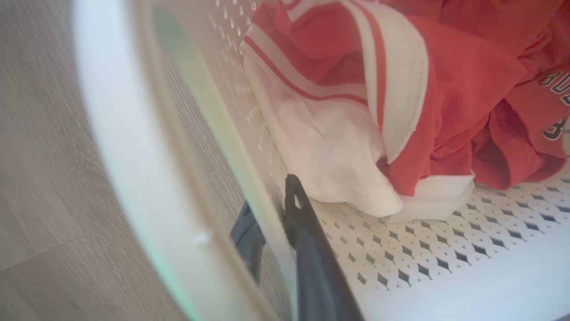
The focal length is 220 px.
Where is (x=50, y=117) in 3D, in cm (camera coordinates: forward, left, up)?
(29.1, 32.5, 4.8)

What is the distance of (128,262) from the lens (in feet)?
1.10

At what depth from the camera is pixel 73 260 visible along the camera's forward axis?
331 mm

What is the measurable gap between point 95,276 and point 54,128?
240 millimetres

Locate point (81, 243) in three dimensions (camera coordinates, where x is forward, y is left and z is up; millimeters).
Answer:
(326, 314, -141)

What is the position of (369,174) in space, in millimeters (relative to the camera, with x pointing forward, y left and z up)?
(120, -47, -12)

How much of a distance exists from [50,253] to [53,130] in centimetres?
20.1

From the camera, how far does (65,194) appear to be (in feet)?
1.02

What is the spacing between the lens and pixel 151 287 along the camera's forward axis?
34.8 cm

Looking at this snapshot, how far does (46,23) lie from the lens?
0.885 feet

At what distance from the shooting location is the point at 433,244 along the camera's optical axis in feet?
0.44

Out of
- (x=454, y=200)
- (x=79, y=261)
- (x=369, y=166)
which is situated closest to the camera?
(x=369, y=166)

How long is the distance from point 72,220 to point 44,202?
4.9 cm

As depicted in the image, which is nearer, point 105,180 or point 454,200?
point 454,200

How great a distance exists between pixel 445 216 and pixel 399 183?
0.06 metres

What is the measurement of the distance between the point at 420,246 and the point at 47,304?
57.7cm

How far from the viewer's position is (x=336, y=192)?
5.43 inches

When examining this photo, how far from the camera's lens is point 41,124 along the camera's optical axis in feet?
0.96

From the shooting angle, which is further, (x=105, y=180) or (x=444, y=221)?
(x=105, y=180)

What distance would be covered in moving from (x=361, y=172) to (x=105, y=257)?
414 mm

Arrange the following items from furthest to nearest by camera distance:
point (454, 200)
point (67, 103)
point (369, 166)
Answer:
point (67, 103) > point (454, 200) > point (369, 166)

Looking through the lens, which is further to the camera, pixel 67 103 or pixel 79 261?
pixel 79 261

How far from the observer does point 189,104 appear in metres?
0.29
